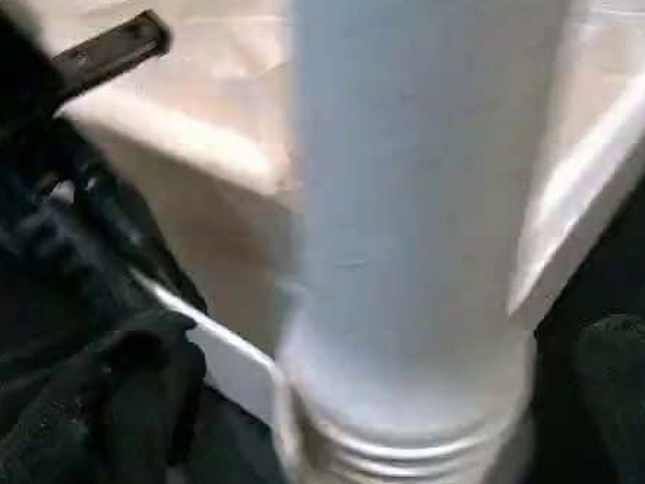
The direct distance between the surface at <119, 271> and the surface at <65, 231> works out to 2 centimeters.
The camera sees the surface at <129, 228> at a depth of 19 centimeters.
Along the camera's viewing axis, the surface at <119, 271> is 19 centimeters out.
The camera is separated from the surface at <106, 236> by 19 centimeters.
